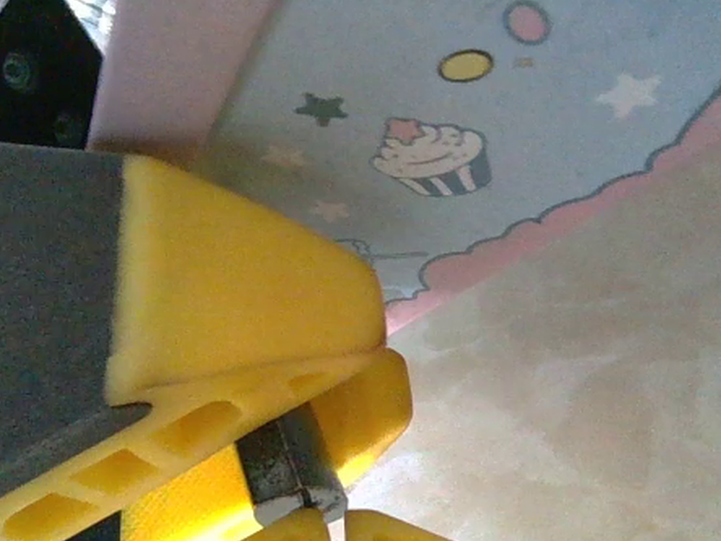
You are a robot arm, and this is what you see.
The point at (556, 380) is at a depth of 150 millimetres.
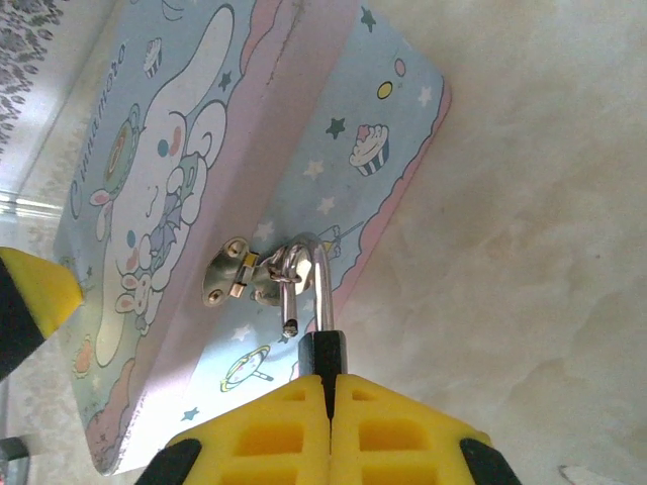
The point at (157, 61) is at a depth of 139 millimetres.
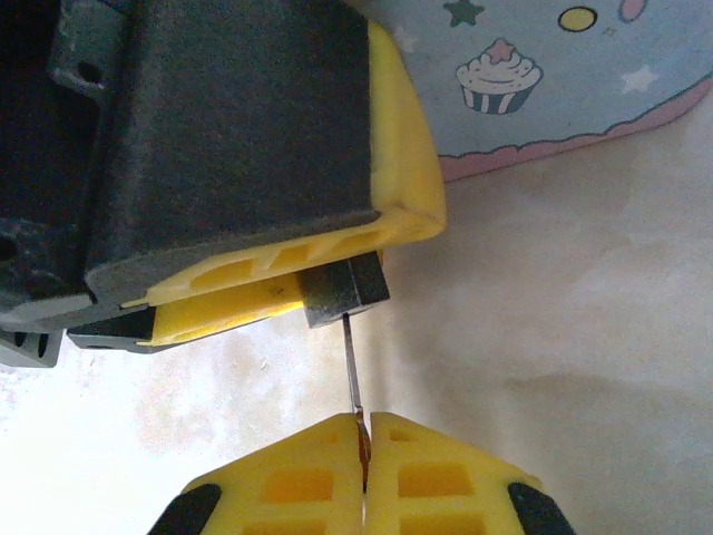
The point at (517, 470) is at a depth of 68 millimetres.
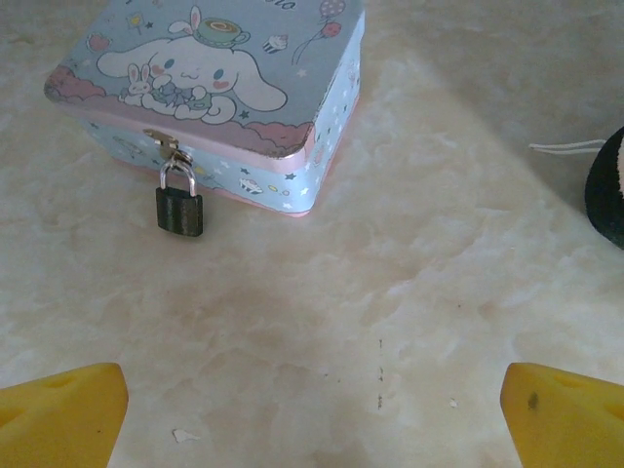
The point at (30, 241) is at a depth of 280 millimetres.
